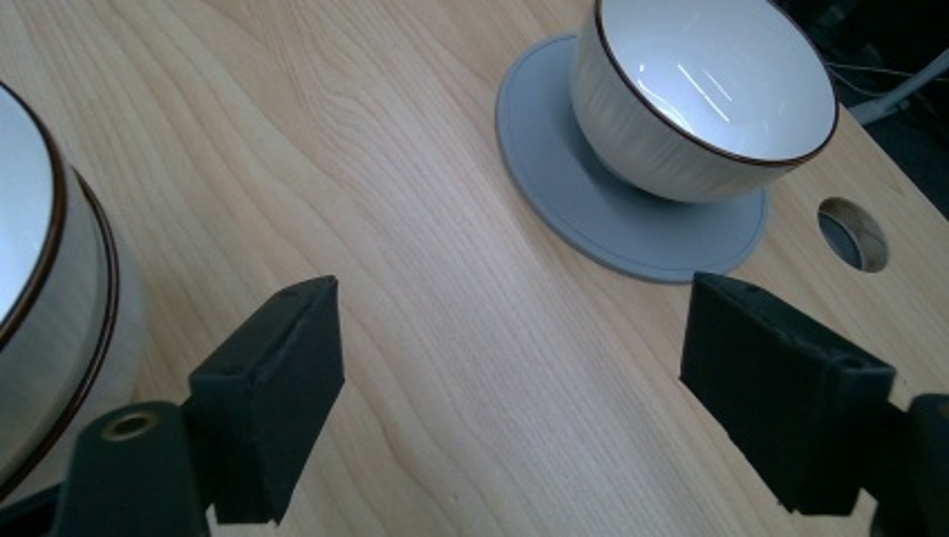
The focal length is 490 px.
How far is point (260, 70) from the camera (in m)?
0.221
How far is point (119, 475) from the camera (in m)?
0.052
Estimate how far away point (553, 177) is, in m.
0.235
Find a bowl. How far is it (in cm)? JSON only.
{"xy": [746, 119], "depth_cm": 23.4}
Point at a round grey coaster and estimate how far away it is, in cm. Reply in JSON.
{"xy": [661, 240], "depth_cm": 23.7}
